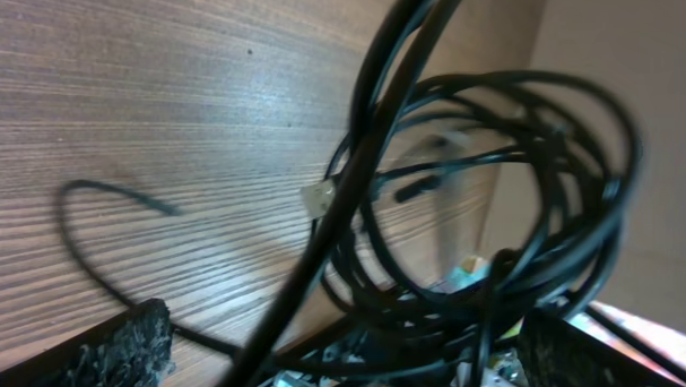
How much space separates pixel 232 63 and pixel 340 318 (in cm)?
36.6

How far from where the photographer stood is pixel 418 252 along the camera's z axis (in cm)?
65.6

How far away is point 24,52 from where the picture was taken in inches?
7.34

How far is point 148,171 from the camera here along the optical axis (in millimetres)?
251

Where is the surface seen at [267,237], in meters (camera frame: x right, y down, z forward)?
(-0.073, 0.042, 0.355)

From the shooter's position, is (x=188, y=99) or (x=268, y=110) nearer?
(x=188, y=99)

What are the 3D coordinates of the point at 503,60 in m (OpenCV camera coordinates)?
(0.305, -0.252, 0.685)

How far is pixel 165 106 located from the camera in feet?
0.810

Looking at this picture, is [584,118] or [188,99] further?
[584,118]

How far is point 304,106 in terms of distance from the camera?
13.45 inches

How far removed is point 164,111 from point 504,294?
235 millimetres

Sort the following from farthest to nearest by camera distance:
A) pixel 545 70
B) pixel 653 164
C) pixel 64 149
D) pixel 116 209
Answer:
1. pixel 545 70
2. pixel 653 164
3. pixel 116 209
4. pixel 64 149

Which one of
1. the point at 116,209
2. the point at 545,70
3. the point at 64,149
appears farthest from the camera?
the point at 545,70

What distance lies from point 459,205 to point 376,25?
456mm

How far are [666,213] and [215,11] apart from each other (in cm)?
87.5

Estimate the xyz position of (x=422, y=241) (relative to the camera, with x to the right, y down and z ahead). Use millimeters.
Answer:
(140, 85, 648)

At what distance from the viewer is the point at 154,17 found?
0.225 m

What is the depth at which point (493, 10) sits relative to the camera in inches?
23.22

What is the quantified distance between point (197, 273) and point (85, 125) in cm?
14.3

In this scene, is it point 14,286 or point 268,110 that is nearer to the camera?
point 14,286

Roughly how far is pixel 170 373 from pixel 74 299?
0.119 m

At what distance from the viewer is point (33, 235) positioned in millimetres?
213

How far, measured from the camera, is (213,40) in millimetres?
257
